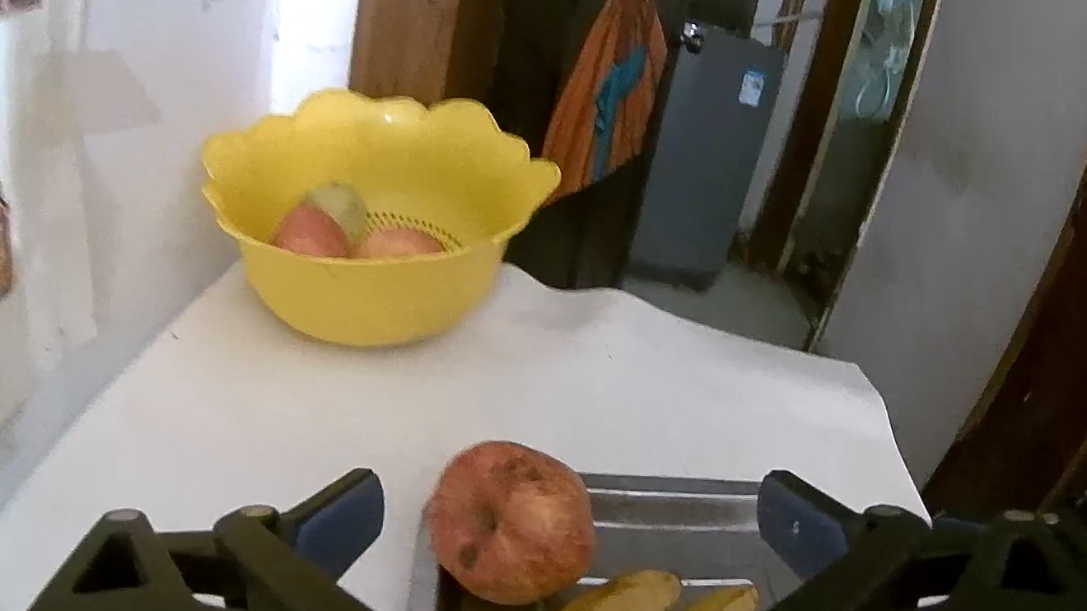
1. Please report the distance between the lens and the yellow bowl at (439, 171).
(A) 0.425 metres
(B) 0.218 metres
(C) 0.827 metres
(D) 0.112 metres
A
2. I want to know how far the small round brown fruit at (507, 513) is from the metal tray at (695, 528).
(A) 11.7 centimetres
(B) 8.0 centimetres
A
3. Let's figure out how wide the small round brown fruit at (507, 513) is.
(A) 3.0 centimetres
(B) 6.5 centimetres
B
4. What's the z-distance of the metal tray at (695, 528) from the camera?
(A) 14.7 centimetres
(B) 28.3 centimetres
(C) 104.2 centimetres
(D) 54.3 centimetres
B
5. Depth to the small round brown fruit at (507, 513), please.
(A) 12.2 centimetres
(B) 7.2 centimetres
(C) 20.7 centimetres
C
